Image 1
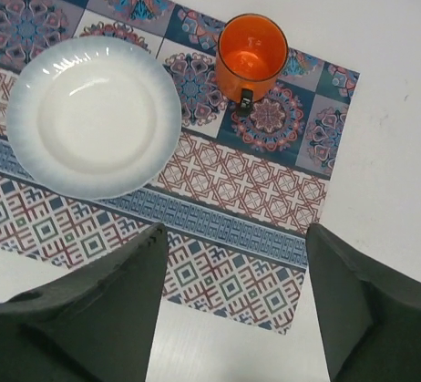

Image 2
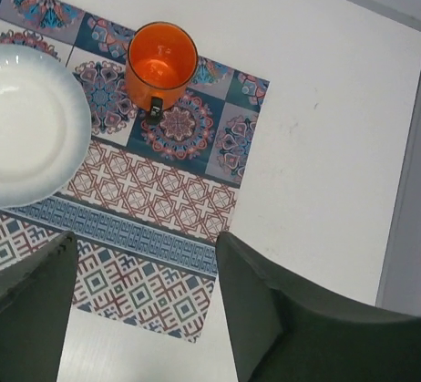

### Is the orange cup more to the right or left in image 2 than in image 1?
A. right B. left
B. left

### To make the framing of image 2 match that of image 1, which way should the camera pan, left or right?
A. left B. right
A. left

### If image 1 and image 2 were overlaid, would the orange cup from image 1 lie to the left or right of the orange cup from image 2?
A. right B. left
A. right

